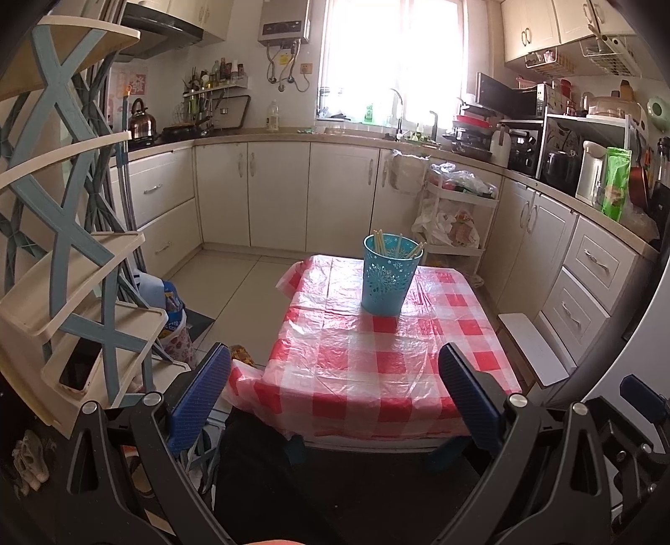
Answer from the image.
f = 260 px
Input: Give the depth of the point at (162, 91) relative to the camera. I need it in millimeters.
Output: Close to 1313 mm.
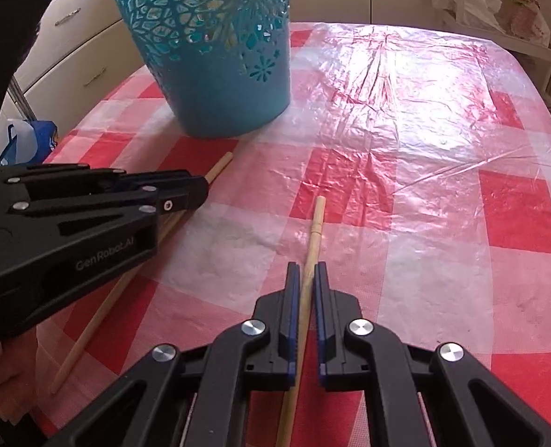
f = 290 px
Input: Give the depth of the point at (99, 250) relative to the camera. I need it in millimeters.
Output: Close to 76 mm.
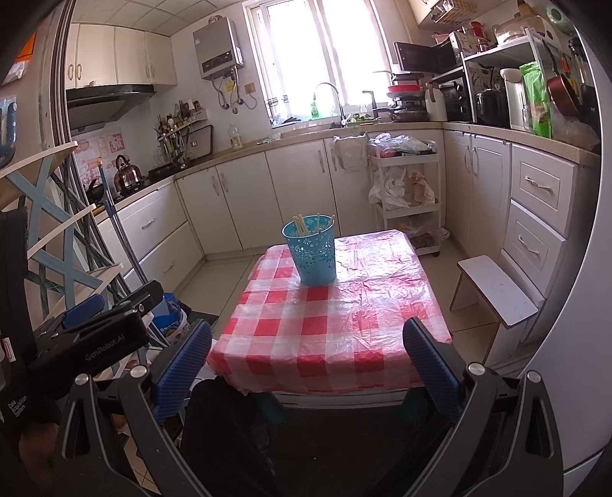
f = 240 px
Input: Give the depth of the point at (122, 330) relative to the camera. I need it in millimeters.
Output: Close to 94 mm.
